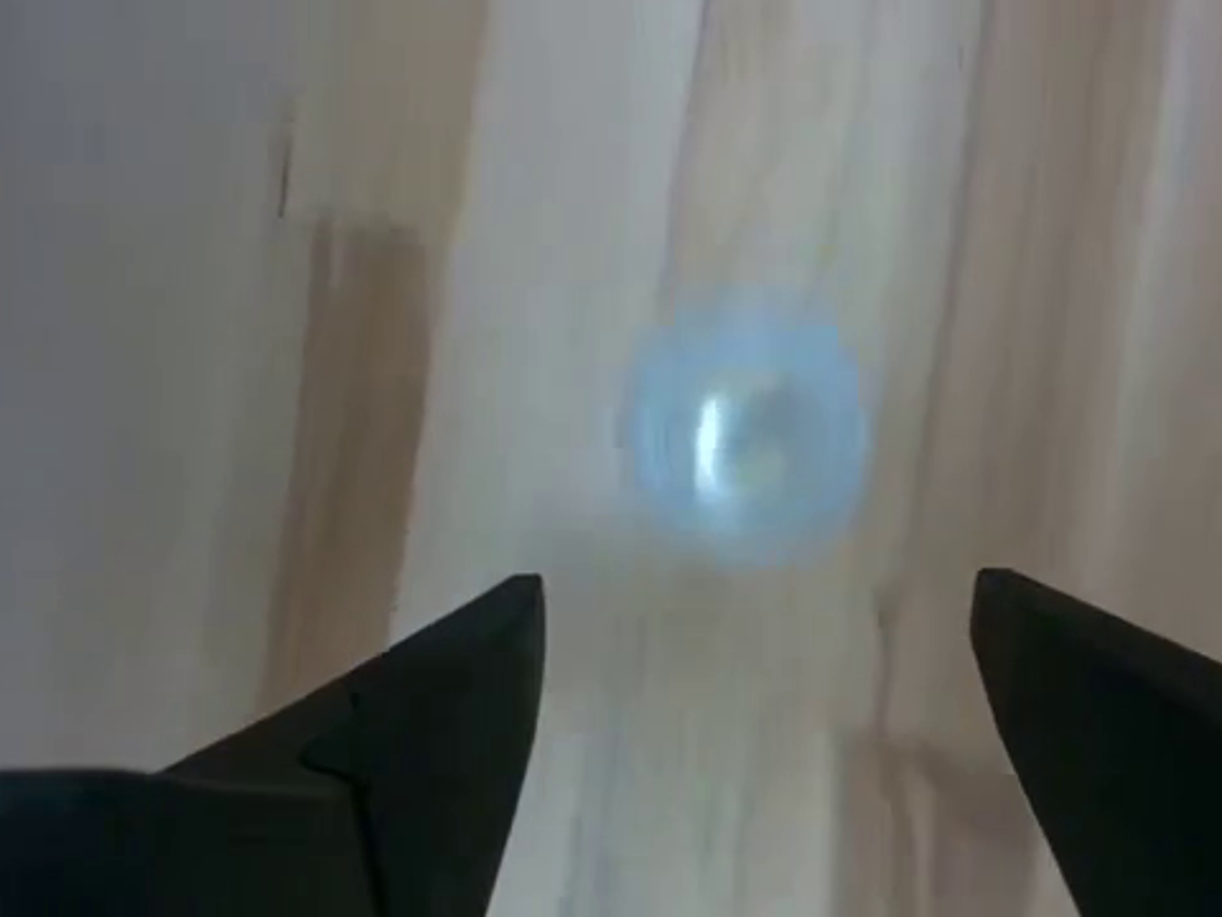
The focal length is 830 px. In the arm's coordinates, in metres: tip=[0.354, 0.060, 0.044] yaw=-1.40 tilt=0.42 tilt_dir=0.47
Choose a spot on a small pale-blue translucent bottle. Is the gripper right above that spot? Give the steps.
Small pale-blue translucent bottle: at (747, 436)
Going straight down, the gripper lands at: (770, 582)
Gap right in the image: about 0.000 m
Gap up in the image: about 0.022 m
Image right, in the arm's axes = (cos(yaw), sin(yaw)) = (cos(-1.40), sin(-1.40)) = (0.170, -0.985)
Image up, in the arm's axes = (-sin(yaw), cos(yaw)) = (0.985, 0.170)
Move = gap right * image right + gap up * image up = 0.000 * (0.170, -0.985) + 0.022 * (0.985, 0.170) = (0.022, 0.004) m
Target = tip + move = (0.354, 0.060) + (0.022, 0.004) = (0.376, 0.064) m
Distance to move = sqrt(0.022^2 + 0.004^2) = 0.022 m
Lined up (within 0.02 m)? 0.022 >= 0.02, so no
